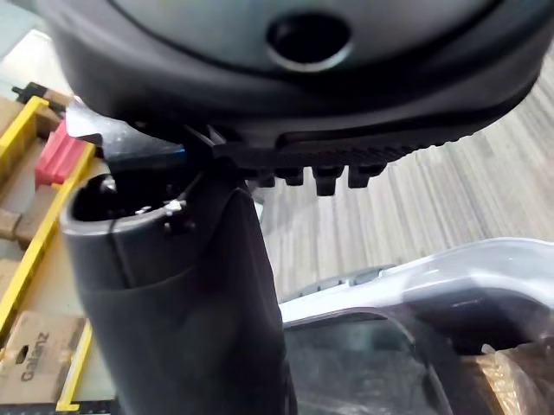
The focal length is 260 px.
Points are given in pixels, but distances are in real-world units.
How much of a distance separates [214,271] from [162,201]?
0.067 ft

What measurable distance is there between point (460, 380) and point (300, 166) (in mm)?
92

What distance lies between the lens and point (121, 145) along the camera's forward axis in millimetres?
64

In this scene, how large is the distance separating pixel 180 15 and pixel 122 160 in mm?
35

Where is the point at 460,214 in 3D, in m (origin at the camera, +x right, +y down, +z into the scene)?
(0.465, 0.008, 0.683)

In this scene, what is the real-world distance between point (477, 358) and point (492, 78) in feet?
0.30

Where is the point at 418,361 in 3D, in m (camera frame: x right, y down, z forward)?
(0.053, 0.059, 0.102)

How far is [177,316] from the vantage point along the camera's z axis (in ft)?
0.20

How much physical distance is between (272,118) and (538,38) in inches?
2.25

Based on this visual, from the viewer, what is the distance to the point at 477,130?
6.7 centimetres

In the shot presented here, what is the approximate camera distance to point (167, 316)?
0.198 feet

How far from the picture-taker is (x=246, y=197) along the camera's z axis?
0.252 ft

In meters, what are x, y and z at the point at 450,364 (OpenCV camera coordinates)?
(0.059, 0.054, 0.092)

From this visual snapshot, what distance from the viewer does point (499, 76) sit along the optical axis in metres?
0.06

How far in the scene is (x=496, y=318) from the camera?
10.0 cm

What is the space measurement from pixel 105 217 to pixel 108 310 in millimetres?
23

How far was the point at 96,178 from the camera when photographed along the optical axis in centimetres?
7.0

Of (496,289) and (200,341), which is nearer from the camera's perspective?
(200,341)

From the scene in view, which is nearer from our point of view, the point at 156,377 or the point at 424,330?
the point at 156,377

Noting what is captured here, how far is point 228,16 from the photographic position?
0.05m

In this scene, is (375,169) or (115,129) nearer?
(115,129)
